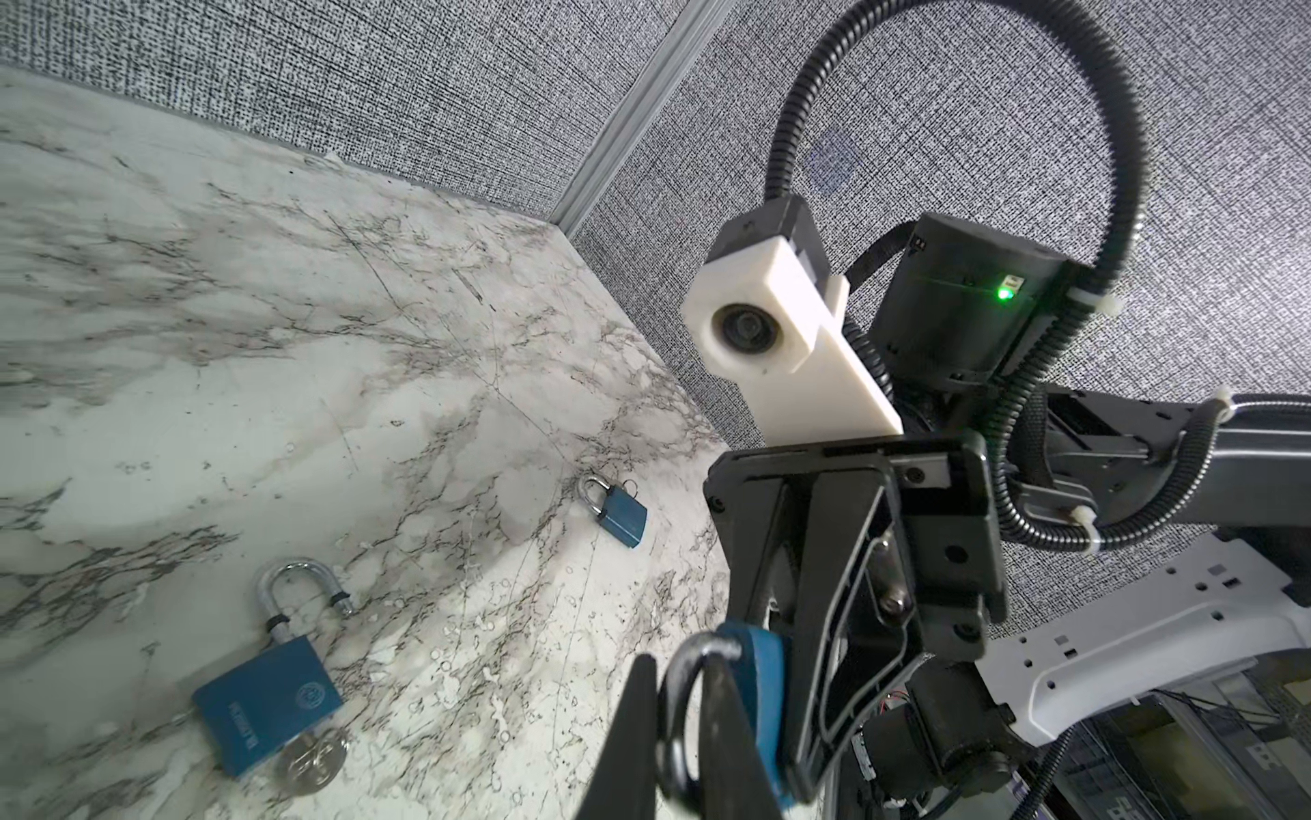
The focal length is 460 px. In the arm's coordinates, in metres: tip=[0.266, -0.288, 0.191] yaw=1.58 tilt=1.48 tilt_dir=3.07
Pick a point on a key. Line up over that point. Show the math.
Key: pixel (325, 760)
Going straight down, the gripper lands at: (671, 685)
Gap right in the image ≈ -0.028 m
Gap up in the image ≈ 0.035 m, ignoring height (the point only appears below the landing spot because of the viewpoint)
Image right, in the arm's axes = (cos(yaw), sin(yaw)) = (cos(1.58), sin(1.58)) = (-0.009, 1.000)
Image up, in the arm's axes = (-sin(yaw), cos(yaw)) = (-1.000, -0.009)
Move = gap right × image right + gap up × image up = -0.028 × (-0.009, 1.000) + 0.035 × (-1.000, -0.009) = (-0.035, -0.028) m
Target = tip + move = (0.266, -0.288) + (-0.035, -0.028) = (0.231, -0.316) m
Length of the move = √((-0.035)² + (-0.028)²) = 0.045 m
Lined up already (within 0.02 m)? 0.045 ≥ 0.02, so no
